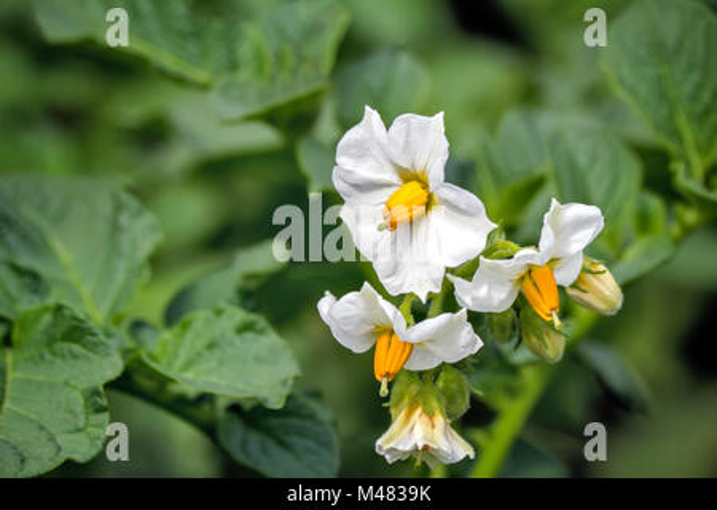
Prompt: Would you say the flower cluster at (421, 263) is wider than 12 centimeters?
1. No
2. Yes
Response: 1

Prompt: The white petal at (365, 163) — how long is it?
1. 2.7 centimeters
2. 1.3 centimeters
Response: 2

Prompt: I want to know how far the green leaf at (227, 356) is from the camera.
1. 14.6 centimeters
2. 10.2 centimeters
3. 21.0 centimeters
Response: 3

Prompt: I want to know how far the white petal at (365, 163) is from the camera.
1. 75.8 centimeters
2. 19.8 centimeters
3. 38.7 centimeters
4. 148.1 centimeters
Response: 2

